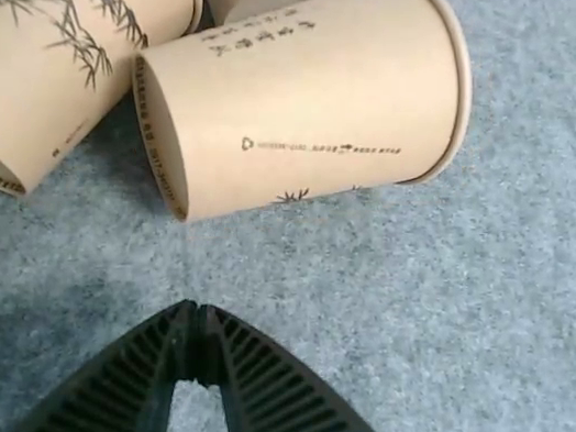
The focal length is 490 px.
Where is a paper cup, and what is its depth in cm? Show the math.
Pixel: (332, 92)
Edges: (290, 7), (322, 194)
Apparent size = sqrt((322 - 290)^2 + (194 - 7)^2) = 190 px
Real size: about 5.7 cm
Depth = focal length * real size / apparent size = 490 * 5.7 / 190 = 14.7 cm
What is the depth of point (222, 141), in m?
0.138
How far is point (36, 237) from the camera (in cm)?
16.8
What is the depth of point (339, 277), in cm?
18.5
